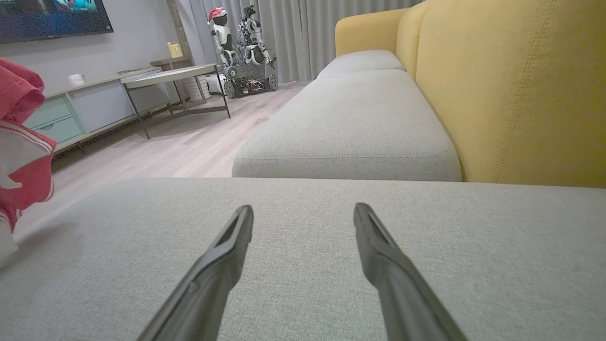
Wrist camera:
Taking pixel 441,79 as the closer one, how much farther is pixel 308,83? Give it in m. by 2.839 meters
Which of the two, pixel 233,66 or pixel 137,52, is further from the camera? Probably pixel 233,66.
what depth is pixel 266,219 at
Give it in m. Close to 0.324 meters.
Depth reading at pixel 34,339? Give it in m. 0.211 meters or so.
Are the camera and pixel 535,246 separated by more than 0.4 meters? No.
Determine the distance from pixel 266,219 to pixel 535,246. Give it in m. ~0.290 meters
